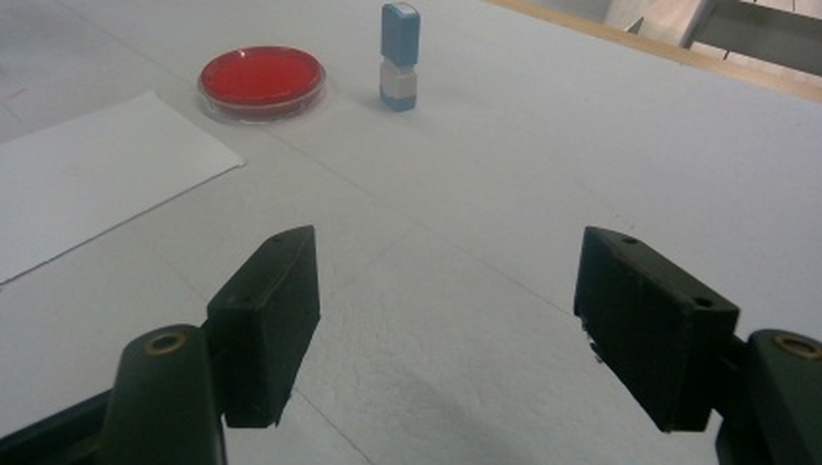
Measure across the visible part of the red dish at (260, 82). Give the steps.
Physical size ≈ 7.5 cm
Opposite edges: (200, 84), (322, 84)
Size in the image = 322 − 200 = 122 px
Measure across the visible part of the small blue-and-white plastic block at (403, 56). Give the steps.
Physical size ≈ 2.2 cm
Opposite edges: (382, 56), (417, 57)
Size in the image = √((417 − 382)² + (57 − 56)²) = 35 px
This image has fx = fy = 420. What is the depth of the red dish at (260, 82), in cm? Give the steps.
Depth = focal length × physical size / size in the image = 420 × 7.5 / 122 = 25.8 cm
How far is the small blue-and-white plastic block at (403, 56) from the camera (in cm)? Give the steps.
Depth = focal length × physical size / size in the image = 420 × 2.2 / 35 = 26.4 cm
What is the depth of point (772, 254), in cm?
20.4
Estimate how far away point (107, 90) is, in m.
0.28
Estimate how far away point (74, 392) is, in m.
0.14
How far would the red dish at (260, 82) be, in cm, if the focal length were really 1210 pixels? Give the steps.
Depth = focal length × physical size / size in the image = 1210 × 7.5 / 122 = 74.4 cm
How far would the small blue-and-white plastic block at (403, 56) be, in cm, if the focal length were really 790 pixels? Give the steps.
Depth = focal length × physical size / size in the image = 790 × 2.2 / 35 = 49.7 cm
